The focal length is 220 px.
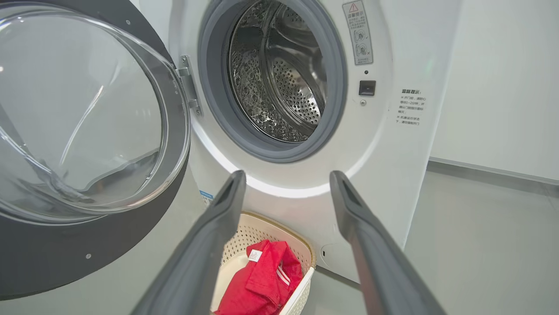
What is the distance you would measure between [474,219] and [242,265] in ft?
2.392

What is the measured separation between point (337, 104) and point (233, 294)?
0.414 meters

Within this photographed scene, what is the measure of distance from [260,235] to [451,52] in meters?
0.506

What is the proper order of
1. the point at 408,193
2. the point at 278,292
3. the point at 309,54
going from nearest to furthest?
the point at 408,193, the point at 278,292, the point at 309,54

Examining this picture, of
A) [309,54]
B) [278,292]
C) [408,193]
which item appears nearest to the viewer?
[408,193]

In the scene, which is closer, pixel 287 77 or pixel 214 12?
pixel 214 12

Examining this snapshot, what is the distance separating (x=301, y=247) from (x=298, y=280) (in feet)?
0.254

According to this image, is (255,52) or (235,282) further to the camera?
(255,52)

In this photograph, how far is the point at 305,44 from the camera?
25.86 inches

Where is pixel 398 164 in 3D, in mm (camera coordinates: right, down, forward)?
(173, -13, 311)

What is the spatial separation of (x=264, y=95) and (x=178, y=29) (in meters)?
0.370

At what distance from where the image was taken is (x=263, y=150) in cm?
46.3

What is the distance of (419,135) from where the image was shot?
0.279 m

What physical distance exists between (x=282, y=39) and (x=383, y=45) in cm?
53.0

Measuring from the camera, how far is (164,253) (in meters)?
0.645

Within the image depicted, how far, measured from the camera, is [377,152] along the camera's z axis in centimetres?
31.9

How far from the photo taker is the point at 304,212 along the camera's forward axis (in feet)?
1.511

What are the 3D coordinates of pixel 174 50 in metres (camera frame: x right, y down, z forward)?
(-0.222, -0.257, 0.450)

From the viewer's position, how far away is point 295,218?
1.597ft

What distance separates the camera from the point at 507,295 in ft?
1.507

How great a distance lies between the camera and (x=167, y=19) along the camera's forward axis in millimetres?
415

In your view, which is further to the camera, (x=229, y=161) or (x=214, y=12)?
(x=229, y=161)

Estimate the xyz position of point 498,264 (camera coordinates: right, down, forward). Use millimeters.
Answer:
(565, 236, 527)
